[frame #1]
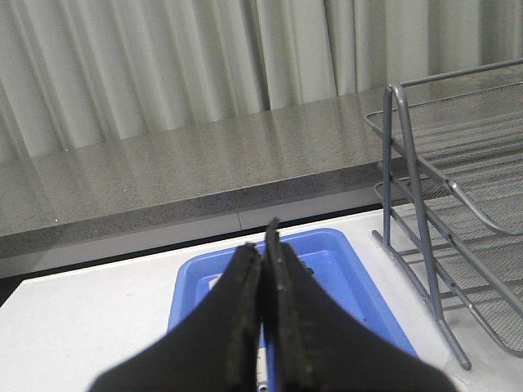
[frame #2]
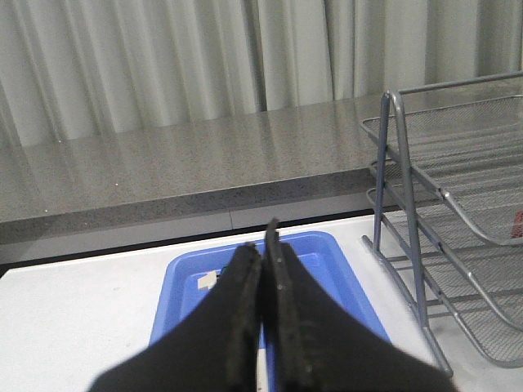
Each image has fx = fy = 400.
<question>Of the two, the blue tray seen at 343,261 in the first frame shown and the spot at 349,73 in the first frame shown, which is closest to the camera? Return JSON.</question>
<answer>{"answer": "blue tray seen at 343,261 in the first frame shown"}</answer>
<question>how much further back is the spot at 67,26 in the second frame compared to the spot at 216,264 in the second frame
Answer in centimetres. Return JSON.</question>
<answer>{"answer_cm": 51}</answer>
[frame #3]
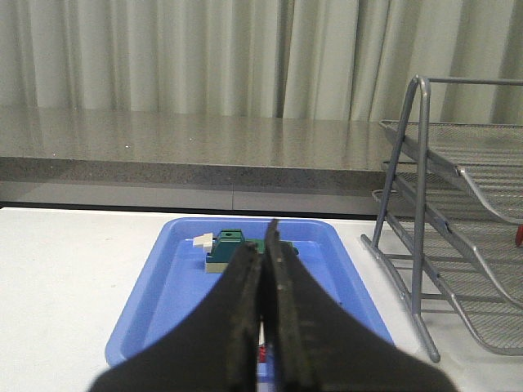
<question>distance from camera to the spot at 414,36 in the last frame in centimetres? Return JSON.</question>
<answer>{"answer_cm": 115}</answer>
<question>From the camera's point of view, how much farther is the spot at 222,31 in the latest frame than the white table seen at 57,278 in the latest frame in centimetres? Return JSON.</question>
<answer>{"answer_cm": 64}</answer>
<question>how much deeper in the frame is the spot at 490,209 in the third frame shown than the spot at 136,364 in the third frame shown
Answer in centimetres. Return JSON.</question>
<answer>{"answer_cm": 28}</answer>
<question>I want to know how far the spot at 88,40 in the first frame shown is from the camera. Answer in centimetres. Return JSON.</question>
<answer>{"answer_cm": 113}</answer>
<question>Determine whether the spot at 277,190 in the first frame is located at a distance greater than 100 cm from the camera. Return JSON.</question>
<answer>{"answer": false}</answer>
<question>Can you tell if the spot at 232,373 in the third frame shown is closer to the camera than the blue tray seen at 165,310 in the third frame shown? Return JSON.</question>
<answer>{"answer": true}</answer>
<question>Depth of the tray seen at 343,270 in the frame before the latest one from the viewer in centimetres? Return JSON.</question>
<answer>{"answer_cm": 54}</answer>
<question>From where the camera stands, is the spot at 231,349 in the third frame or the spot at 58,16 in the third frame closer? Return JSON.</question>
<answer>{"answer": "spot at 231,349 in the third frame"}</answer>
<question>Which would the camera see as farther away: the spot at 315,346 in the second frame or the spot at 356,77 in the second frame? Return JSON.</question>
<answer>{"answer": "spot at 356,77 in the second frame"}</answer>
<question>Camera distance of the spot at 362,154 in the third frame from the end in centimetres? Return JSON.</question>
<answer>{"answer_cm": 73}</answer>
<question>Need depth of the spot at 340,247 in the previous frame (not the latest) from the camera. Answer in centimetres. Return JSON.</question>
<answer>{"answer_cm": 65}</answer>
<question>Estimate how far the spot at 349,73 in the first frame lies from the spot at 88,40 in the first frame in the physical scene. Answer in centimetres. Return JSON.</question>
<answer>{"answer_cm": 74}</answer>
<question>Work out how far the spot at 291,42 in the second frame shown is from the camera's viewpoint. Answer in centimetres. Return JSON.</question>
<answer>{"answer_cm": 112}</answer>
